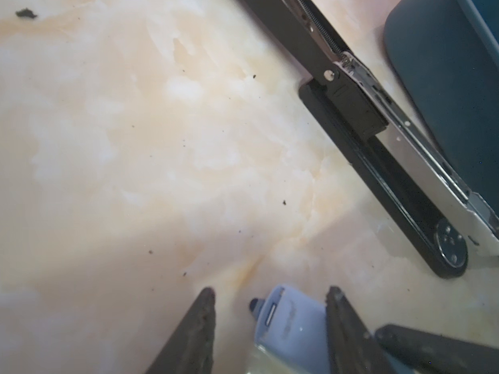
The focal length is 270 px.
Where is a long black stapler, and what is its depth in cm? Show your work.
Position in the image: (360, 110)
Opposite edges: (307, 106), (360, 61)
Size in pixels = √((360 - 307)² + (106 - 61)²) = 70 px
Physical size ≈ 3.9 cm
Depth = focal length · physical size / size in pixels = 270 · 3.9 / 70 = 15.0 cm
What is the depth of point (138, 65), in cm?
12.6
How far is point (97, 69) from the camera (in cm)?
11.7
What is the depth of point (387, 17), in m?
0.246
